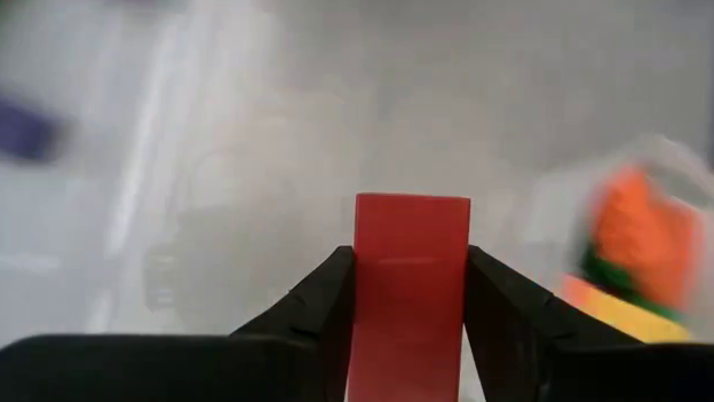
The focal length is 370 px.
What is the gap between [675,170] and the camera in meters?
0.23

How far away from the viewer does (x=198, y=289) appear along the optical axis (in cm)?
19.5

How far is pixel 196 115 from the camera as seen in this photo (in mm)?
199

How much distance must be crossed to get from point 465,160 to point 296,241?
0.13 meters

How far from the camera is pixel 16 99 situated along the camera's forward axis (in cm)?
17.3

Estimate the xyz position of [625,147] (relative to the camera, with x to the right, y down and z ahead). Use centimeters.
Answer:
(23.1, -4.6, 31.3)

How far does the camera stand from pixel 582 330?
6.0cm

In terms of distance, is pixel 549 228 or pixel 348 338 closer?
pixel 348 338

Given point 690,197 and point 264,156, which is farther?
point 690,197

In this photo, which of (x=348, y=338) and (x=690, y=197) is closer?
(x=348, y=338)

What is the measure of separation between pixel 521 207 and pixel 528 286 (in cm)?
21.1

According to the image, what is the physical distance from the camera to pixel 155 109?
193 millimetres

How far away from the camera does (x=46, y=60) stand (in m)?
0.18

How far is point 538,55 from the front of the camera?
28.5 cm

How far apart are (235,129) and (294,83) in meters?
0.04

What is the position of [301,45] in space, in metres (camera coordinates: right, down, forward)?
(-0.033, -0.093, 0.221)

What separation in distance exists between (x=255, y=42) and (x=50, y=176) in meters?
0.12

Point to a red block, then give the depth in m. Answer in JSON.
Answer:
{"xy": [410, 280], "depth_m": 0.092}
